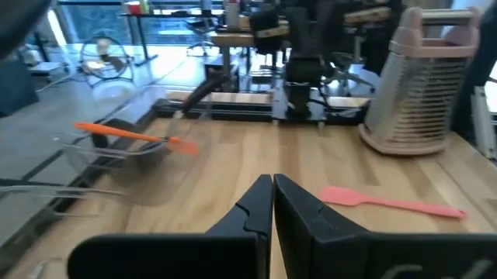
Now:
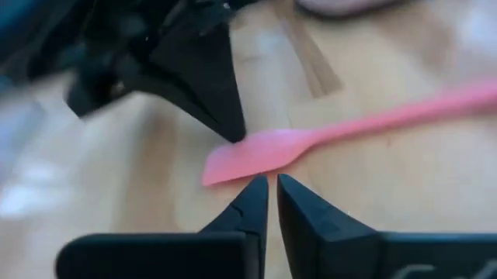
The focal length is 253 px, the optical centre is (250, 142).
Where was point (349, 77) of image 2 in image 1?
[383, 183]
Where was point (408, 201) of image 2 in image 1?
[398, 230]
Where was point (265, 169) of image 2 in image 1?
[347, 205]
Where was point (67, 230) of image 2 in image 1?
hidden
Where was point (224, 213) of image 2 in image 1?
on the gripper
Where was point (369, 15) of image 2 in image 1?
[396, 158]
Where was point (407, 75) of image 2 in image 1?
[407, 191]
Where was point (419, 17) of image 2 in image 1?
[418, 169]
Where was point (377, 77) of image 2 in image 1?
[395, 187]
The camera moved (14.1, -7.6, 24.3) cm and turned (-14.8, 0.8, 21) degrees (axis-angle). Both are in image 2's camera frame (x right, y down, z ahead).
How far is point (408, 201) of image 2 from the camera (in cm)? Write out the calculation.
Same point in image 1: (398, 230)
Lens distortion: small
Without the rotation = (398, 230) rotated by (14.8, -0.8, -21) degrees = (399, 107)
Disparity in y = 107 - 201 = -94 px
Pixels from centre = 107 - 142 = -35 px
Depth = (focal length * move down - pixels from centre * move ahead) / disparity = (253 * (-7.6) - (-35) * 24.3) / (-94) = (-1922.8 - (-850.5)) / (-94) = -1072.3 / (-94) = 11.4 cm
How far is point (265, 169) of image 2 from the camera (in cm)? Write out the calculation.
Same point in image 1: (347, 205)
Lens distortion: small
Without the rotation = (347, 205) rotated by (14.8, -0.8, -21) degrees = (346, 102)
Disparity in x = 346 - 265 = 81 px
Pixels from centre = 346 - 250 = 96 px
Depth = (focal length * move right - pixels from centre * move ahead) / disparity = (253 * 14.1 - 96 * 24.3) / 81 = (3567.3 - 2332.8) / 81 = 1234.5 / 81 = 15.2 cm
